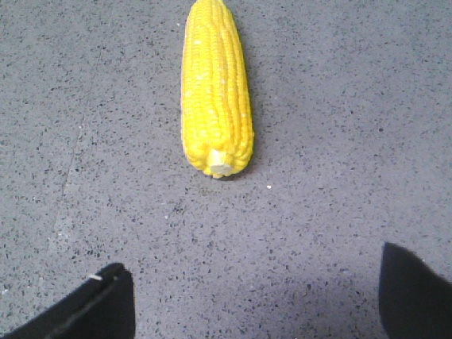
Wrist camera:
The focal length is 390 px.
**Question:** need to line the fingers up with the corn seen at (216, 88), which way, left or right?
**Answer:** Left.

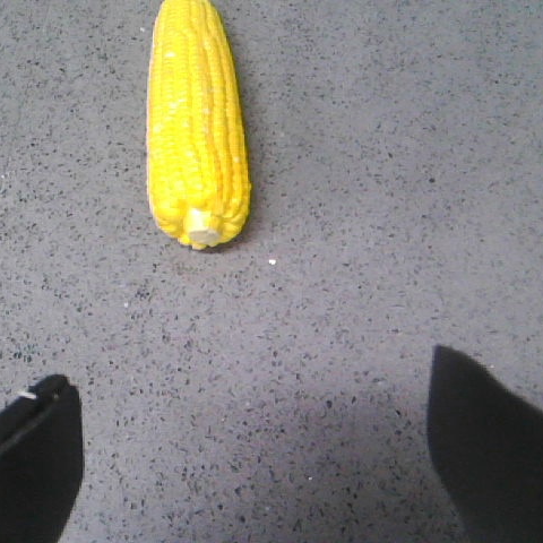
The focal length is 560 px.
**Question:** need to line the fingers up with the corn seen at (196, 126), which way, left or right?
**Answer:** Left.

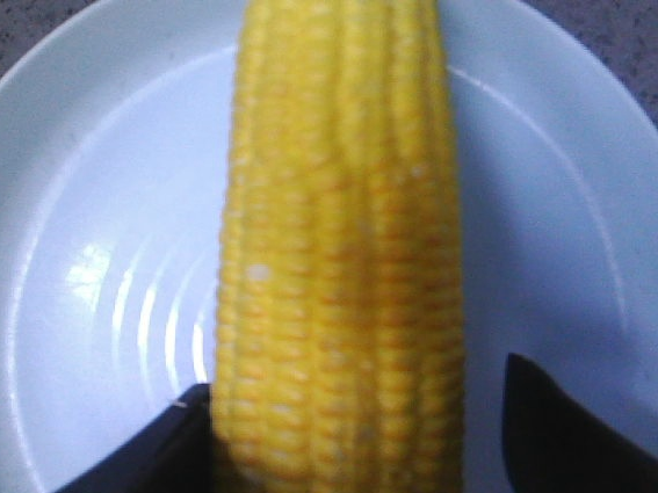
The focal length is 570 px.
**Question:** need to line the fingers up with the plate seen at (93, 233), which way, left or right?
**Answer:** Left.

